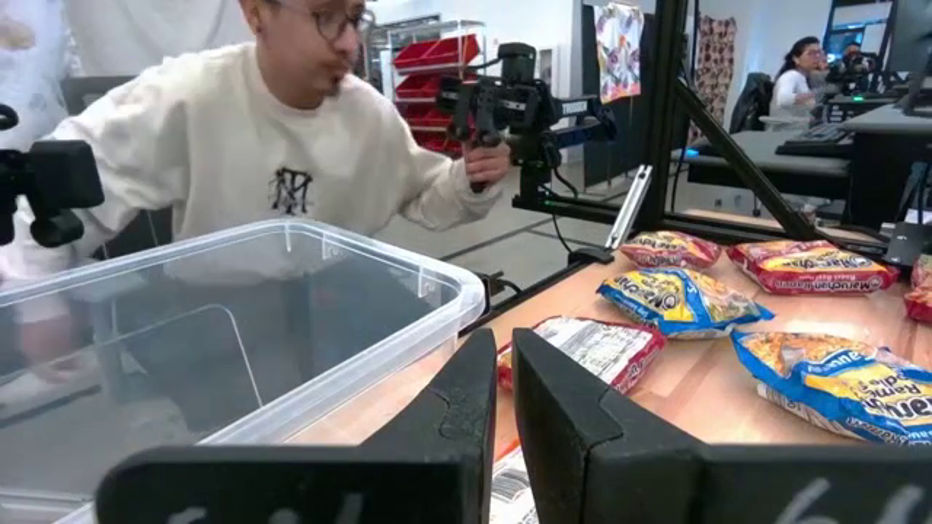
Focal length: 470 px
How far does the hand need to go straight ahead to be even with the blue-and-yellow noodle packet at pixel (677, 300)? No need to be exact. Around 32 centimetres to go.
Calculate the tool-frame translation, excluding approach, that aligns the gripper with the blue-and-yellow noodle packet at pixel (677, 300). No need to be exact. Shift 20 centimetres right and 14 centimetres down.
